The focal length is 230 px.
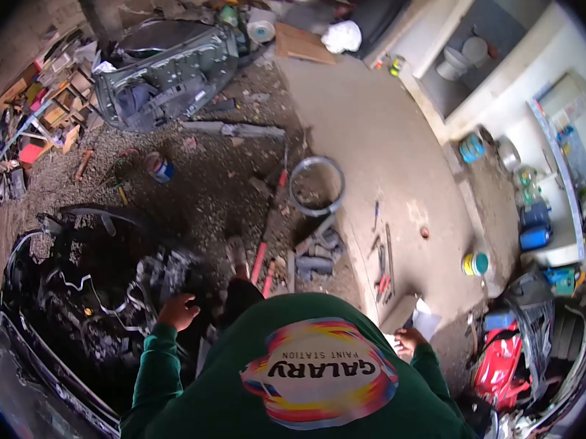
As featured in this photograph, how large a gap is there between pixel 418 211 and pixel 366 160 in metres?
0.553

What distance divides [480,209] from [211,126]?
2397mm

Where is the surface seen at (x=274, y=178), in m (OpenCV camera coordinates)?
(-0.129, -0.289, 1.549)

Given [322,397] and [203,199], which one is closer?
[322,397]

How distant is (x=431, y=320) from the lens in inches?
44.97

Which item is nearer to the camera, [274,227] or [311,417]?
[311,417]

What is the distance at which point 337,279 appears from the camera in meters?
1.421

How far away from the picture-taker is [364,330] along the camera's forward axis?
29.3 centimetres

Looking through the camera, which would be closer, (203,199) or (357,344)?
(357,344)

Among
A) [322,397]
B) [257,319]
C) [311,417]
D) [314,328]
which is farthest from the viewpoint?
[257,319]

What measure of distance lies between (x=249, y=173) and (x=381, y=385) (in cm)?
150.5

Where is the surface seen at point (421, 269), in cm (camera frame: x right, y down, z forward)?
(93.7, 36.1, 141.5)

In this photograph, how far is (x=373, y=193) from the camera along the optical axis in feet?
5.036

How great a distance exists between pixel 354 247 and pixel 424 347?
94.9 centimetres

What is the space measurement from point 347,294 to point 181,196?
134.4cm

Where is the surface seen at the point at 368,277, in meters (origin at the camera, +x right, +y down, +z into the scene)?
(0.491, 0.378, 1.378)

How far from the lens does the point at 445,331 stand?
4.468ft

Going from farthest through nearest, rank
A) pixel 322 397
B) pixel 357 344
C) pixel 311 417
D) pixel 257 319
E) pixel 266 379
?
1. pixel 257 319
2. pixel 357 344
3. pixel 266 379
4. pixel 322 397
5. pixel 311 417

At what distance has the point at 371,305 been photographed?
132.9cm

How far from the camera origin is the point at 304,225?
1.492m

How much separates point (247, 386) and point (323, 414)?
82mm

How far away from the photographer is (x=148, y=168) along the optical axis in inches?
50.98

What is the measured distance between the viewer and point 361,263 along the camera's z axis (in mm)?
1391
